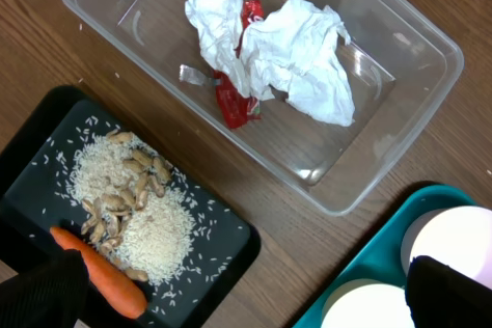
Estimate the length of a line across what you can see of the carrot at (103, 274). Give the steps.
Real size ≈ 13.3 cm
Edge pixels: (55, 226), (141, 313)
Apparent size = √((141 − 55)² + (313 − 226)²) = 122 px
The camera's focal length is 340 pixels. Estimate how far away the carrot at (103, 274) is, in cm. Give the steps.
Distance = focal length × real size ÷ apparent size = 340 × 13.3 ÷ 122 = 37.1 cm
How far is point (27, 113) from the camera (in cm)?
37.7
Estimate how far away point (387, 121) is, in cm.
38.4
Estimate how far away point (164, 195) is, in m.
0.377
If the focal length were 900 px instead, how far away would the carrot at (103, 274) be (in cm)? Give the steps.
Distance = focal length × real size ÷ apparent size = 900 × 13.3 ÷ 122 = 98.1 cm
